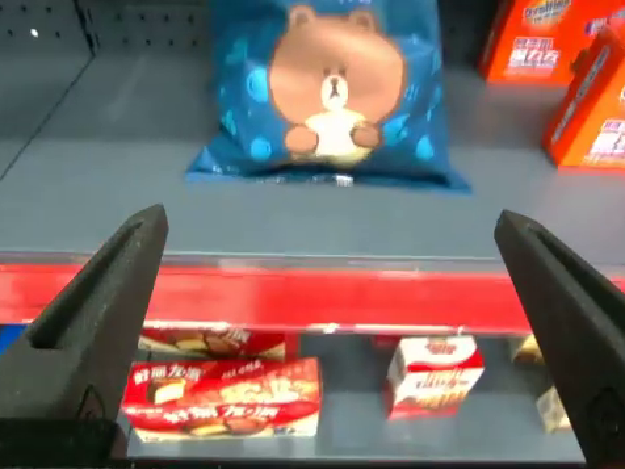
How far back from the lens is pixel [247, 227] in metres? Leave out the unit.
0.286

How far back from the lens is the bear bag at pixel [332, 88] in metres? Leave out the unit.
0.285

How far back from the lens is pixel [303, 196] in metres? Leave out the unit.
0.312

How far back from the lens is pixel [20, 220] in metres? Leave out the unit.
0.285

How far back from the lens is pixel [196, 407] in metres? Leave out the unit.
0.534

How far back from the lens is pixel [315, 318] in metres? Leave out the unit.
0.281

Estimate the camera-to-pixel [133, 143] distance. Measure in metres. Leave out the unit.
0.352

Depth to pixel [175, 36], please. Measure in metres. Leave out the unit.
0.450

